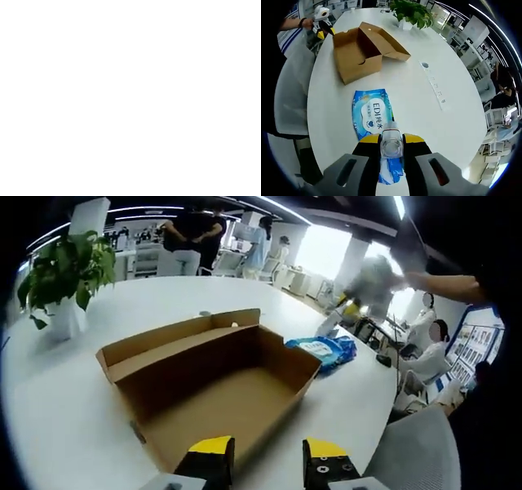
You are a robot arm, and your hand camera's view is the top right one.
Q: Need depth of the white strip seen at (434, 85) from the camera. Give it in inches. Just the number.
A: 14.6
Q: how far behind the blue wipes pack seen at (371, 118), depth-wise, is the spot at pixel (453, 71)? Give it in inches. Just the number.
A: 9.4
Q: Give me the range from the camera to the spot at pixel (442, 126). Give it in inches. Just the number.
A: 11.9
